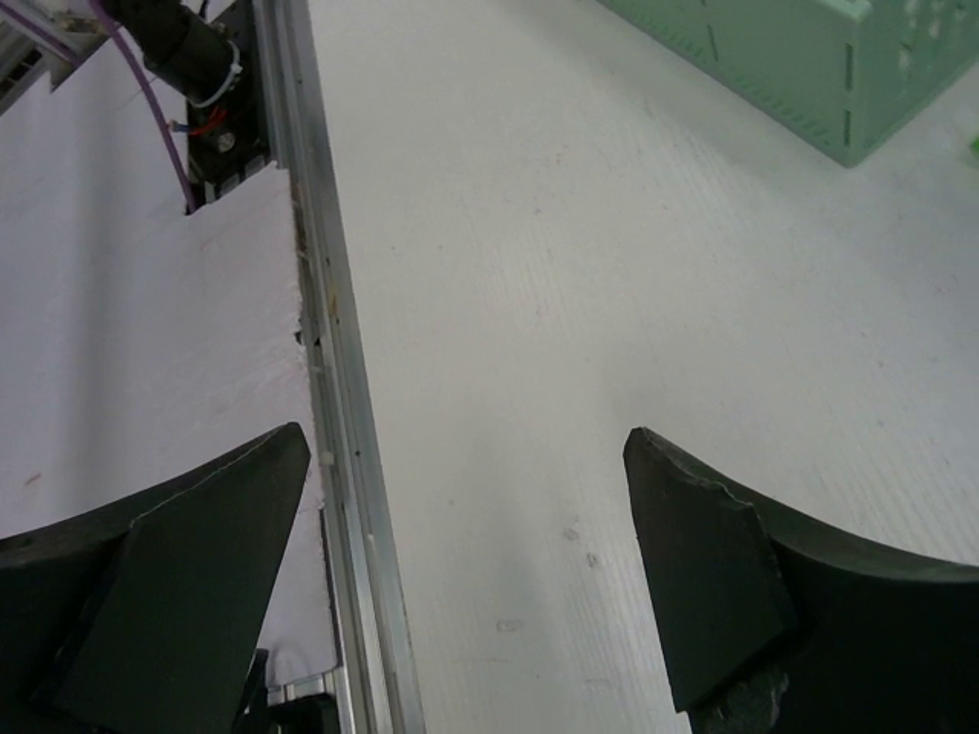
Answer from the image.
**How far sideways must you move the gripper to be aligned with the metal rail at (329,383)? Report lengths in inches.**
It comes to 3.9 in left.

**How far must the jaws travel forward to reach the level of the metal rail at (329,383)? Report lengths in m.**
0.159 m or so.

